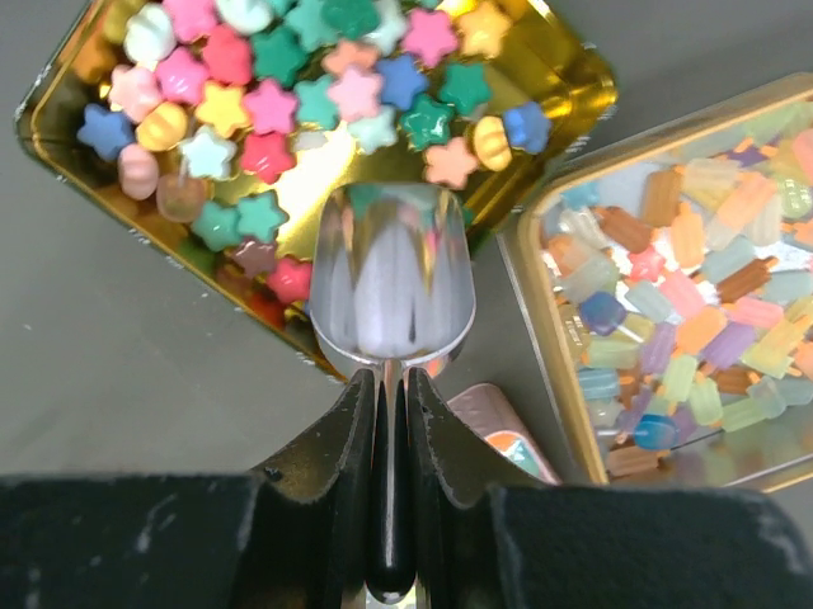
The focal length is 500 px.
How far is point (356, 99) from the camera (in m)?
0.214
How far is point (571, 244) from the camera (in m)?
0.251
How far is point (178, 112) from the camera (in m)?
0.213
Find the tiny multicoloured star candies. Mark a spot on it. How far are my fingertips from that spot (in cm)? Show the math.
Where the fingertips would meet: at (393, 376), depth ~ 14.9 cm
Tiny multicoloured star candies: at (271, 107), depth ~ 21.7 cm
Forward = object depth - fingertip depth = 21.7 - 14.9 = 6.8 cm
Right of the fingertips ~ -5.6 cm
Down from the fingertips ~ -10.9 cm
Straight-line distance = sqrt(forward**2 + right**2 + down**2) = sqrt(6.8**2 + (-5.6)**2 + (-10.9)**2) = 14.0 cm
